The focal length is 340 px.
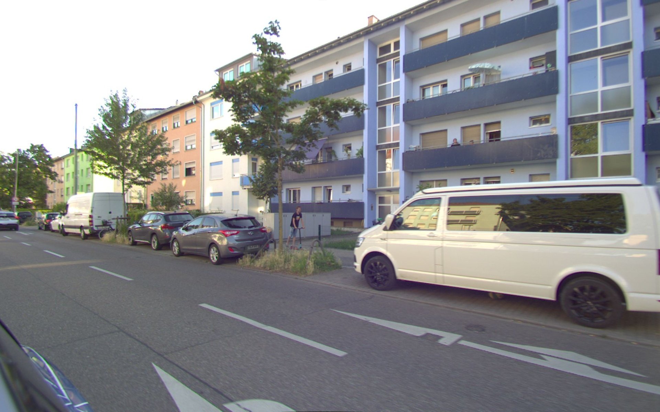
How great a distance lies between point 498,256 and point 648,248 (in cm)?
174

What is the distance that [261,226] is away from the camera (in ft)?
35.7

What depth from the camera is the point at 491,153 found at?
1648cm

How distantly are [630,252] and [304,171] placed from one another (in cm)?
776

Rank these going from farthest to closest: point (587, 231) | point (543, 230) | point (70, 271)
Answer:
point (70, 271) → point (543, 230) → point (587, 231)

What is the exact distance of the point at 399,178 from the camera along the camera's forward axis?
19.8 meters

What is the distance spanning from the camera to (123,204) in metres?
19.9

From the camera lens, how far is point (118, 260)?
10.4 metres

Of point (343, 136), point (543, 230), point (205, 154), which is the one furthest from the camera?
point (205, 154)

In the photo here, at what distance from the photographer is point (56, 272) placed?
26.8ft

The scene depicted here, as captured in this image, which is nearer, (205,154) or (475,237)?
(475,237)

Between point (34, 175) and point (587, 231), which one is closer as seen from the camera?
point (587, 231)

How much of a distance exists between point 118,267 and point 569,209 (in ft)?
32.8

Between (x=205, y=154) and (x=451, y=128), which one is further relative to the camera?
(x=205, y=154)

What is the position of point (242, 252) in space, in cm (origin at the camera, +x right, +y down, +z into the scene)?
(-242, 138, 1013)

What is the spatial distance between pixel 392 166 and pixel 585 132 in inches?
429

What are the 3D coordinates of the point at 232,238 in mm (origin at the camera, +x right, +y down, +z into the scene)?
(-2697, 961, 9967)

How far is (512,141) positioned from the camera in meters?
15.9

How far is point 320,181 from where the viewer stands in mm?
25250

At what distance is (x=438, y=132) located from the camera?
19.7 metres

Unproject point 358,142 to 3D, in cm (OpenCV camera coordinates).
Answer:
(223, -403, 2304)

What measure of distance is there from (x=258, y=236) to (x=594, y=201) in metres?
8.27

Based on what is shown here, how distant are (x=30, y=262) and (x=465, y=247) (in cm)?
1163
